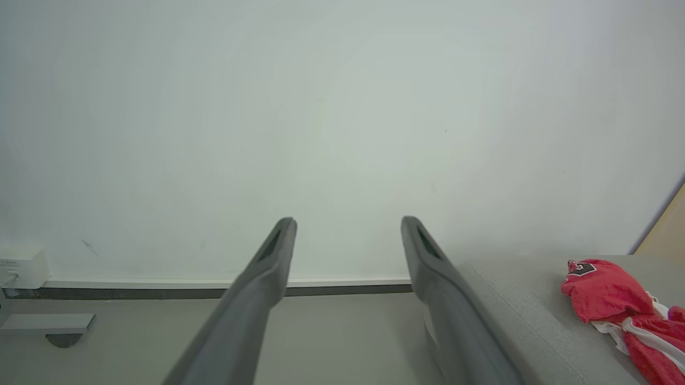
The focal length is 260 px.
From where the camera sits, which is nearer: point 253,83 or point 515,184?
point 253,83

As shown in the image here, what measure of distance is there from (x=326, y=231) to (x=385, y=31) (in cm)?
52.7

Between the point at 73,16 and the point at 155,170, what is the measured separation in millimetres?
307

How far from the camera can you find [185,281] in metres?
0.721

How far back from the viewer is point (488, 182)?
0.846 m

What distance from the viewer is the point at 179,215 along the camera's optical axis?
25.18 inches

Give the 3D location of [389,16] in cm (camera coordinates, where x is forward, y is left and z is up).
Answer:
(56.2, -10.2, 41.3)

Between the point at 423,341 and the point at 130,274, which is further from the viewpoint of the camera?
the point at 423,341

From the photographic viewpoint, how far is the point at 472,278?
1.980 feet

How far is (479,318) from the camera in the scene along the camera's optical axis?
0.063 metres

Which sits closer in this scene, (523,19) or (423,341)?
(523,19)

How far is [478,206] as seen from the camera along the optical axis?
88.2cm

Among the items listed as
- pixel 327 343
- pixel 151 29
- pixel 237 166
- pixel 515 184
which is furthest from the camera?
pixel 515 184

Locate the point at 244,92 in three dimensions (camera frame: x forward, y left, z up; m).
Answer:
(0.558, 0.212, 0.242)

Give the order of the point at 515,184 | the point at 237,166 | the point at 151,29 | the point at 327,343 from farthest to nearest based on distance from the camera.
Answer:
the point at 515,184 → the point at 327,343 → the point at 237,166 → the point at 151,29

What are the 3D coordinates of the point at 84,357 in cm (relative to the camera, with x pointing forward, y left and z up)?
(54.4, 57.7, -34.4)

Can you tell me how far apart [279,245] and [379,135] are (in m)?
0.631

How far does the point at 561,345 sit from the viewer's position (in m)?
0.443

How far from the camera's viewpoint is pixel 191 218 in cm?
65.0

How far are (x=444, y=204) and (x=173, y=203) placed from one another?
0.769 m

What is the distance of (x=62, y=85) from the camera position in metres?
0.468

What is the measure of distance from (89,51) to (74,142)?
189 mm

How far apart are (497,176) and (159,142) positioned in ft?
3.108
